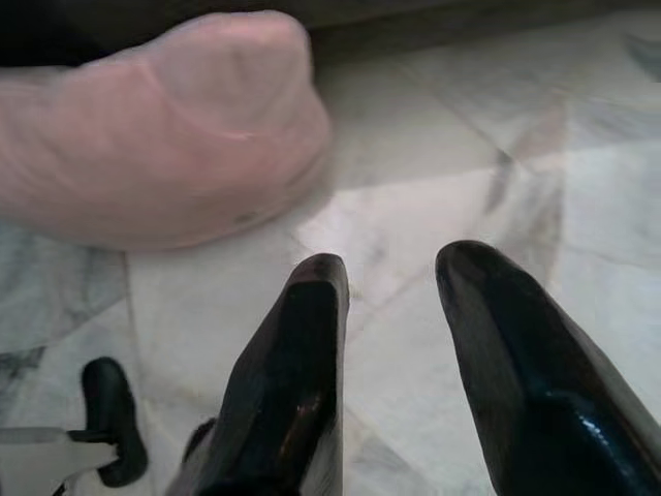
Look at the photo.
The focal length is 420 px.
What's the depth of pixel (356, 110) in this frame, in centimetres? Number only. 78.0
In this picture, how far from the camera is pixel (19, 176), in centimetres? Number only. 39.2
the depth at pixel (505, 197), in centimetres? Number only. 68.1
